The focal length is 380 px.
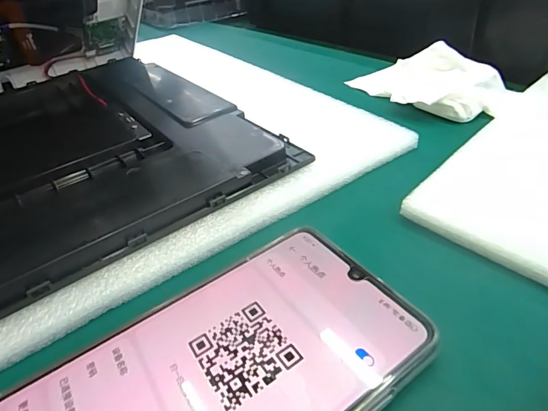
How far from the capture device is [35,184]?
0.674 ft

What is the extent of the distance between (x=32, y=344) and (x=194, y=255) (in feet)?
0.225

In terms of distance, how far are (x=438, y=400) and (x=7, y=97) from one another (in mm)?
382

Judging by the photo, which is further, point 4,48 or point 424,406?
point 4,48

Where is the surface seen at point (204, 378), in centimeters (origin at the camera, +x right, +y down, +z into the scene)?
(-2.2, 5.4, 12.4)

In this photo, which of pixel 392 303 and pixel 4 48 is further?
pixel 4 48

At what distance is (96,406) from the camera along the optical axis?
0.121 m

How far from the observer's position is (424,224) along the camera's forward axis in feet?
0.587

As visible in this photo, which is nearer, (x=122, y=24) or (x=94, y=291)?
(x=94, y=291)

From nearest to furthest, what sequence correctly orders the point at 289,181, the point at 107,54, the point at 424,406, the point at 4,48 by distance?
the point at 424,406, the point at 289,181, the point at 4,48, the point at 107,54

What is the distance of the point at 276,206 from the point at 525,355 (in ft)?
0.364

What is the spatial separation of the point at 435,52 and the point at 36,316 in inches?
11.21

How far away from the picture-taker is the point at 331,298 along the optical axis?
14.4cm

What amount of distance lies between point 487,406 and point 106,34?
39.9cm

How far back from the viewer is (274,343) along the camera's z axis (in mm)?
131

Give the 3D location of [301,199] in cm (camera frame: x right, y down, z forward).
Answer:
(1.4, -0.4, 19.8)

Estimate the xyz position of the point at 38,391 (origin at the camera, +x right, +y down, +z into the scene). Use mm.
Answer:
(-76, 59, 125)

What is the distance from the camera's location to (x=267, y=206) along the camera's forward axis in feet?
0.629

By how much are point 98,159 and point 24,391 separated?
131mm

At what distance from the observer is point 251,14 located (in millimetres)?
547

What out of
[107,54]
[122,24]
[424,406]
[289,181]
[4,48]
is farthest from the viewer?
[107,54]

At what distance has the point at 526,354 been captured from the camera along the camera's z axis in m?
0.135

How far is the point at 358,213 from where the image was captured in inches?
7.75
